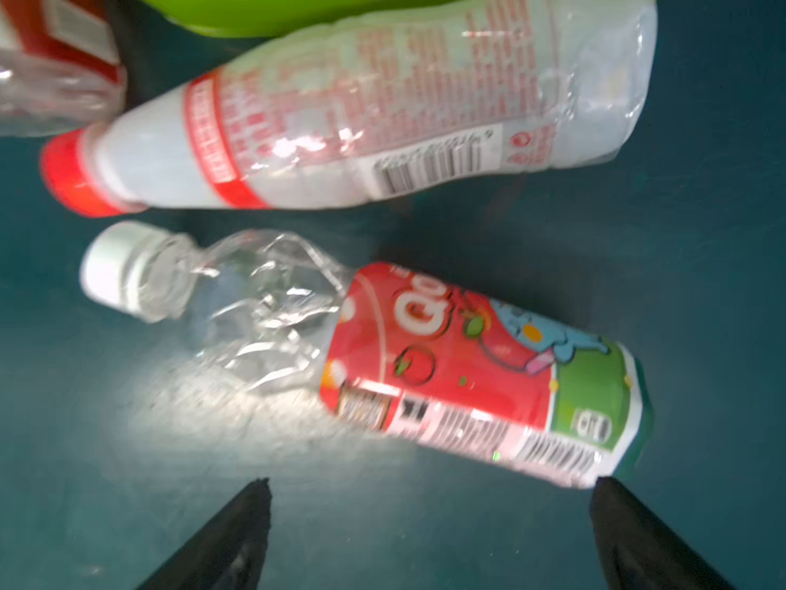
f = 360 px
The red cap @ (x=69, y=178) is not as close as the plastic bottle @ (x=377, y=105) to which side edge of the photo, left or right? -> right
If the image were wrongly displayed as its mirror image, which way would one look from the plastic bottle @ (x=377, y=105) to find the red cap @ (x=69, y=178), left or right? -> right
